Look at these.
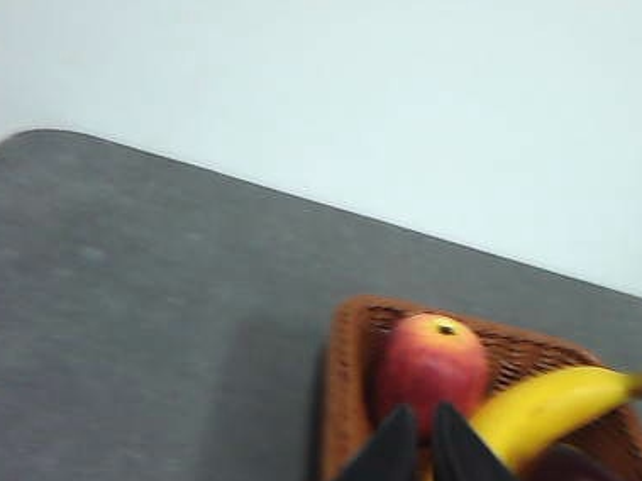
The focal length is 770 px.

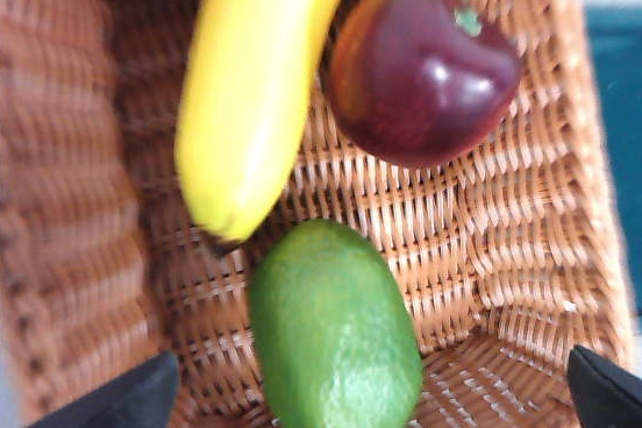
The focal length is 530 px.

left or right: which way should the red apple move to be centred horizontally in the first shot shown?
Left.

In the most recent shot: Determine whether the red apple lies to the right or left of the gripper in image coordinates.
Right.

